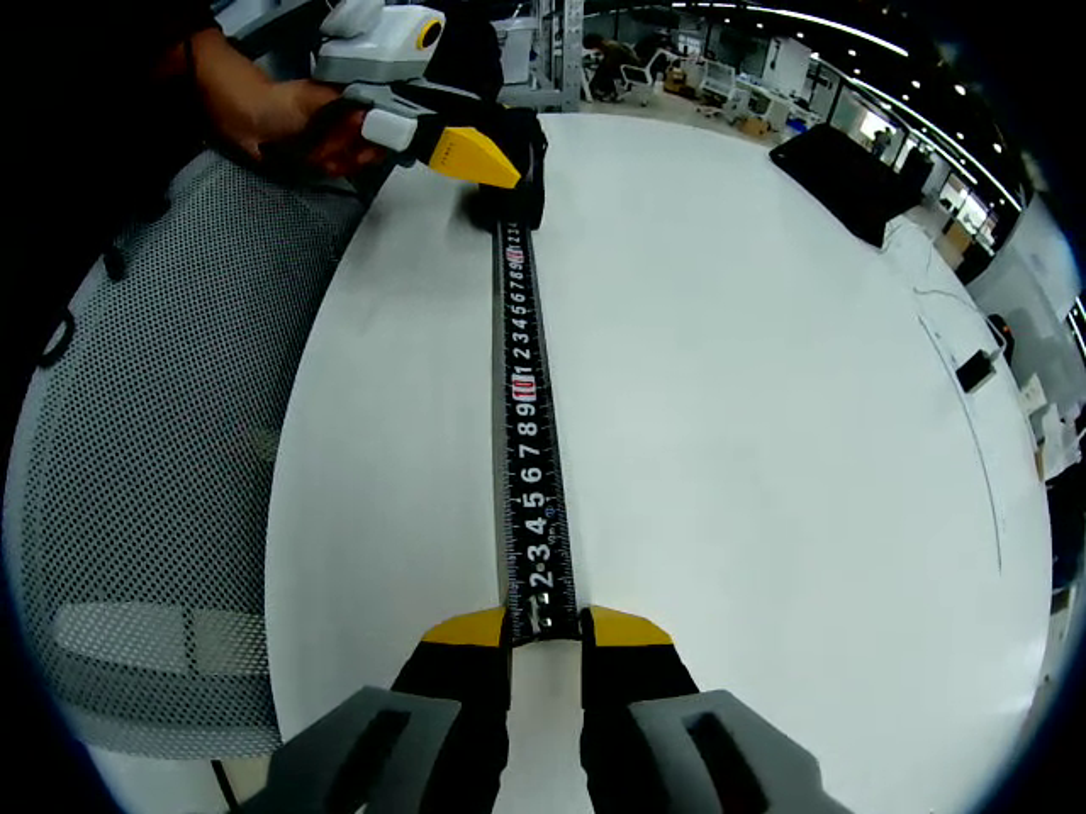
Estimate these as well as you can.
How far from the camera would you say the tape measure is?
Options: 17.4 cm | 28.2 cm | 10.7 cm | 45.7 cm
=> 10.7 cm
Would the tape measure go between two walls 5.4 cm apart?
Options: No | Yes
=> Yes
